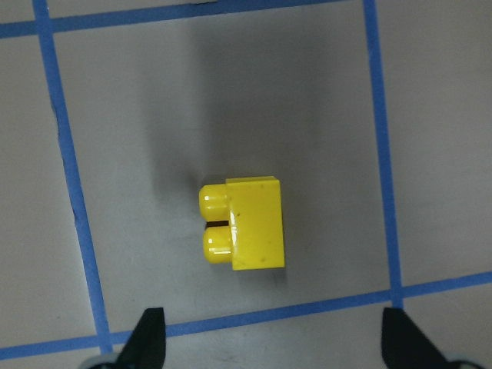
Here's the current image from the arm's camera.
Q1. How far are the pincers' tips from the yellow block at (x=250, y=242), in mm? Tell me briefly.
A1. 91 mm, roughly.

